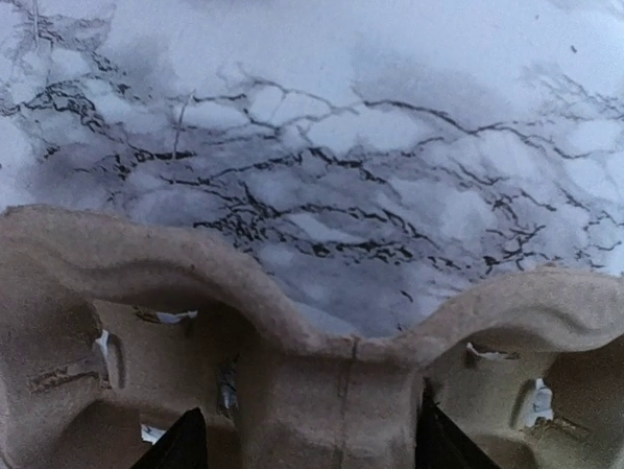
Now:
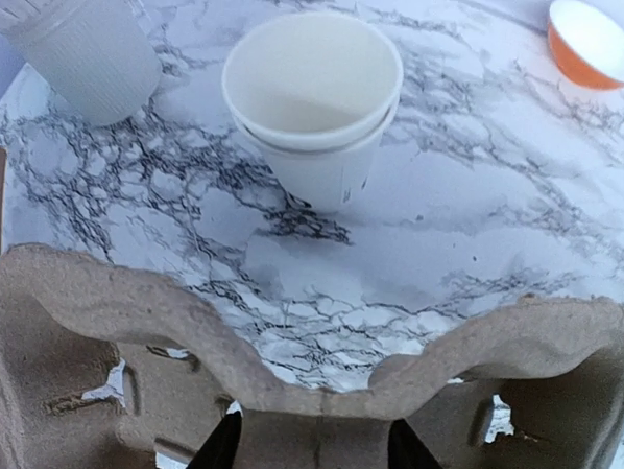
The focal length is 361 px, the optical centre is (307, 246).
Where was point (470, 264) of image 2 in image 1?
[567, 58]
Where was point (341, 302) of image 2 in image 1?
[305, 95]
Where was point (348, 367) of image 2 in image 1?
[320, 248]
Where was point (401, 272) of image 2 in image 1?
[439, 42]
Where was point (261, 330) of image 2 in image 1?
[128, 169]
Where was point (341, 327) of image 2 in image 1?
[305, 152]
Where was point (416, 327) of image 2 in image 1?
[477, 163]
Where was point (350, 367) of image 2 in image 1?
[325, 249]
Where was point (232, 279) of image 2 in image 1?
[81, 74]
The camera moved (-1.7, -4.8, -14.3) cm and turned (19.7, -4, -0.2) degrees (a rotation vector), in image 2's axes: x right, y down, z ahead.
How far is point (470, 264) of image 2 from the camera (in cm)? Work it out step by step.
Same point in image 1: (567, 58)
Lens distortion: too large to triangulate
Depth: about 25.1 cm
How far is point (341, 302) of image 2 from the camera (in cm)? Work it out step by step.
Same point in image 1: (305, 95)
Lens distortion: too large to triangulate
Depth: about 25.4 cm
